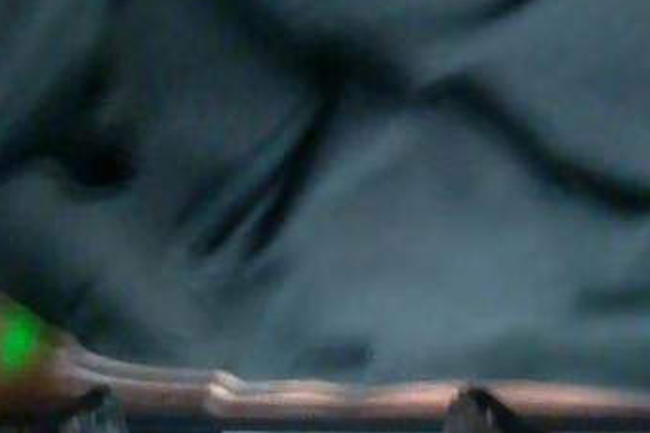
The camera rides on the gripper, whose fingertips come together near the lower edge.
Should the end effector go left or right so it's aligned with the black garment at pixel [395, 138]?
Right
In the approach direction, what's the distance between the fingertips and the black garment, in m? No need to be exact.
Approximately 0.15 meters
